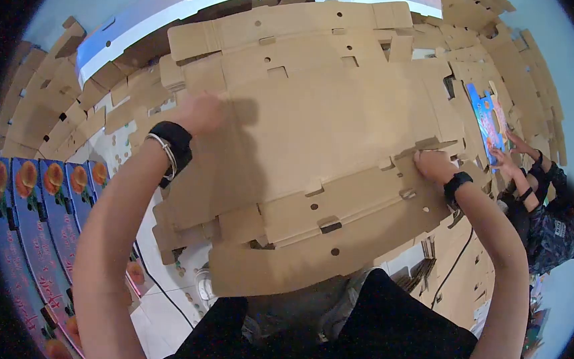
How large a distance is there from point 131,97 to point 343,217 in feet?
2.182

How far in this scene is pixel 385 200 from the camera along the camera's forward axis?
355 mm

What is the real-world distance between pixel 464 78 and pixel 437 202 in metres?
0.679

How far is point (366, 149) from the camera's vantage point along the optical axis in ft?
1.385

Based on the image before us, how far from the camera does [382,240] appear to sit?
30.1 cm

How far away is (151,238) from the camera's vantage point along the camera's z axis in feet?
1.473

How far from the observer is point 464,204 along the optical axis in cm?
24.3

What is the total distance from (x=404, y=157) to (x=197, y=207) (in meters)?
0.466

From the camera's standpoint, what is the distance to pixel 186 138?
378 millimetres

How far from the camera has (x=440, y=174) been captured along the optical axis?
341 mm

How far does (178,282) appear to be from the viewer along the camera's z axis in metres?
0.461

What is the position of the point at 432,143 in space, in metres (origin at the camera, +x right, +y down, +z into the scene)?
(0.369, -0.092, 0.421)

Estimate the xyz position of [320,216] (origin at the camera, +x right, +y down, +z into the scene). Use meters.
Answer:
(0.060, 0.066, 0.359)

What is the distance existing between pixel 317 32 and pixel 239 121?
11.12 inches

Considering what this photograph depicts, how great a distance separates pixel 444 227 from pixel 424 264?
15.1cm

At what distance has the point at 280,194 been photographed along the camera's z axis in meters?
0.399

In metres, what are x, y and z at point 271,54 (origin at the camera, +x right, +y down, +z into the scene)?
(-0.037, -0.273, 0.386)
